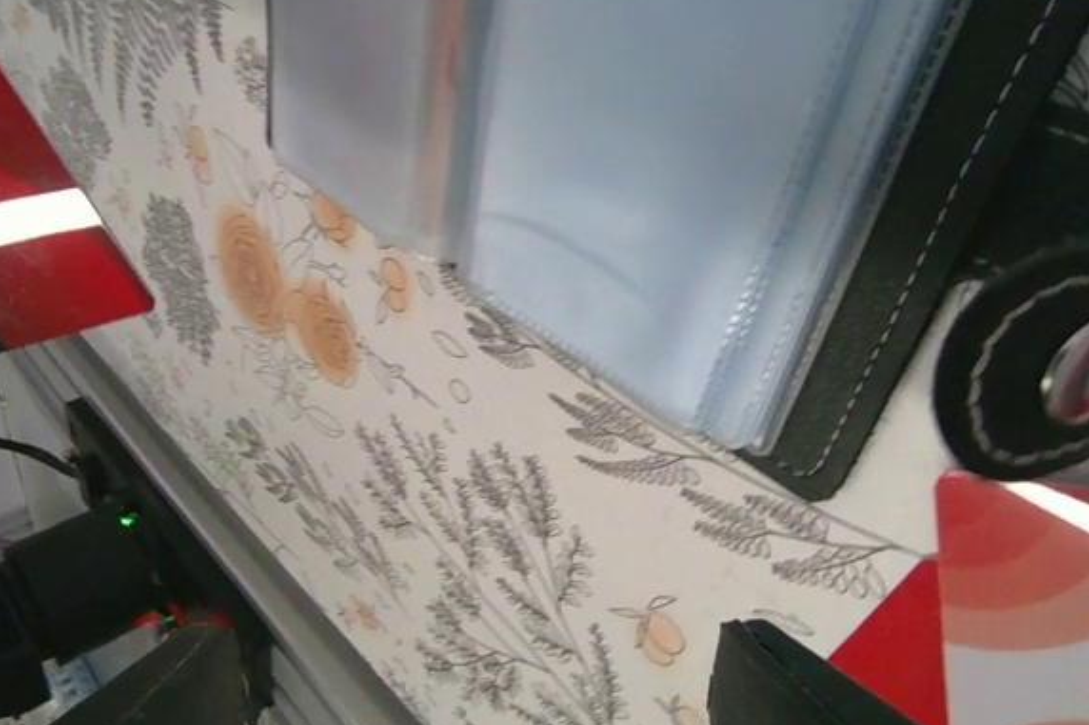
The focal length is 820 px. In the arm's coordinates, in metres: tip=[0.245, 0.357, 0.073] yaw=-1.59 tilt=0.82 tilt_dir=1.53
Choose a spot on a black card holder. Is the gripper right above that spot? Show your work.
Black card holder: at (968, 168)
Going straight down, the gripper lands at: (762, 479)
Error right in the image ≈ 0.021 m
Error up in the image ≈ 0.052 m
Image right, in the arm's axes = (cos(yaw), sin(yaw)) = (cos(-1.59), sin(-1.59)) = (-0.019, -1.000)
Image up, in the arm's axes = (-sin(yaw), cos(yaw)) = (1.000, -0.019)
Move = error right * image right + error up * image up = 0.021 * (-0.019, -1.000) + 0.052 * (1.000, -0.019) = (0.052, -0.022) m
New position = tip + move = (0.245, 0.357) + (0.052, -0.022) = (0.297, 0.335) m
Length of the move = sqrt(0.052^2 + (-0.022)^2) = 0.056 m
Lined up (within 0.02 m)? 0.056 >= 0.02, so no
